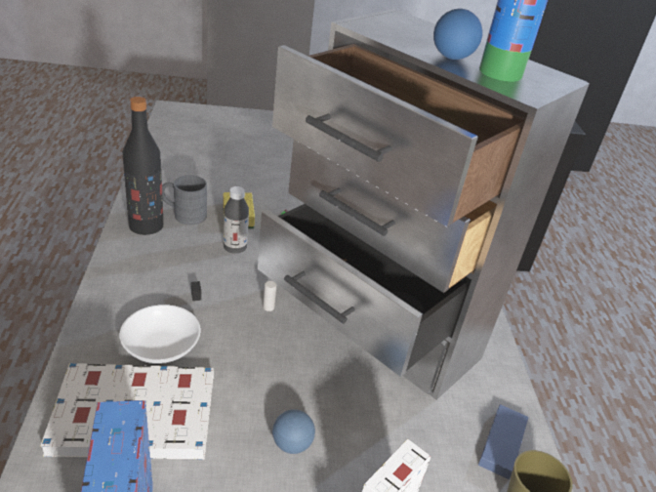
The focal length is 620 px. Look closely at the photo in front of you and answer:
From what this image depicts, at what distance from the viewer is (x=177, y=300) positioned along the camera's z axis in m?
1.222

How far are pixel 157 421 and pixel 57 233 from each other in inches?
61.89

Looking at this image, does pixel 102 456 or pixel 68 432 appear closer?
pixel 102 456

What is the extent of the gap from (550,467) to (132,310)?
0.773m

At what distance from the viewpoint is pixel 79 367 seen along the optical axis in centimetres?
103.1

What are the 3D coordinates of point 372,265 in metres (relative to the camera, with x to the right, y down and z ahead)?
(0.080, 0.034, 1.117)

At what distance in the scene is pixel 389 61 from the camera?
93.8 centimetres

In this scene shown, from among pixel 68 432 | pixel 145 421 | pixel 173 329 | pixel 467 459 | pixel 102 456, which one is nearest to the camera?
pixel 102 456

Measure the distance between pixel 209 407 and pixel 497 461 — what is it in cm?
47.0

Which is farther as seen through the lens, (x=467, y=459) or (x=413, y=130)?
(x=467, y=459)

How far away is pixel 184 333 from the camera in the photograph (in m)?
1.142

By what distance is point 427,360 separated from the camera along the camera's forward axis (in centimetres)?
106.1

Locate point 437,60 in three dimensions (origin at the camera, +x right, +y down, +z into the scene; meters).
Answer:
(0.152, -0.258, 0.866)

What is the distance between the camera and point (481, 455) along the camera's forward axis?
1.010 m

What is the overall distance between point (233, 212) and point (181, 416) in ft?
1.526

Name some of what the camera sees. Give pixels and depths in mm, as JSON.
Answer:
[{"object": "bowl", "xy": [160, 333], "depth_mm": 1141}, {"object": "mug", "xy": [188, 202], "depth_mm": 1385}, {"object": "bottle", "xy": [235, 222], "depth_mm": 1309}, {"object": "cylinder", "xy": [269, 296], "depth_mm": 1203}]

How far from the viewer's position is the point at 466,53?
0.848m

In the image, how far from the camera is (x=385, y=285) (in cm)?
110.0
